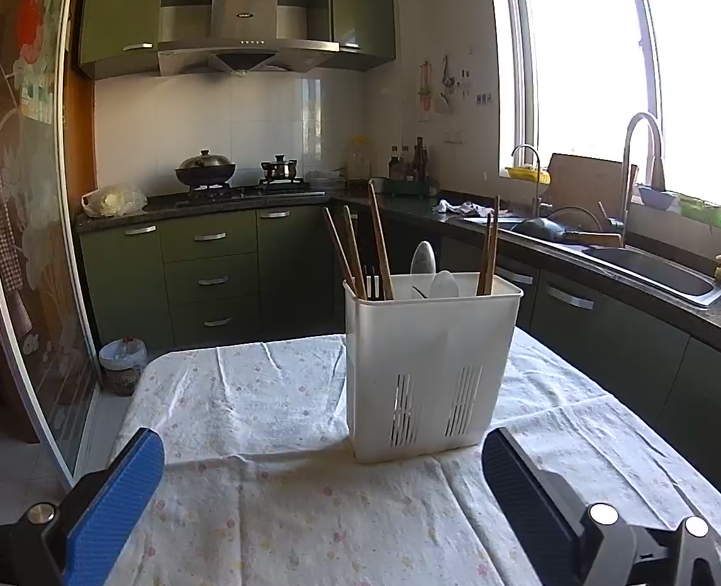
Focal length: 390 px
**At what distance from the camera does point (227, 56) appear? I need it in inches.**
67.0 inches, roughly.

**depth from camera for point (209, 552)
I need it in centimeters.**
Looks like 21.9 centimeters.

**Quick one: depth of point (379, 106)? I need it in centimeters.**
Its depth is about 229.5 centimeters.

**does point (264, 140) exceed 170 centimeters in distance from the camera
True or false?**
true

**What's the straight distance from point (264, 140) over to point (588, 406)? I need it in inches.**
Around 89.5 inches, point to point.

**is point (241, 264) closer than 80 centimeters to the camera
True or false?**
false

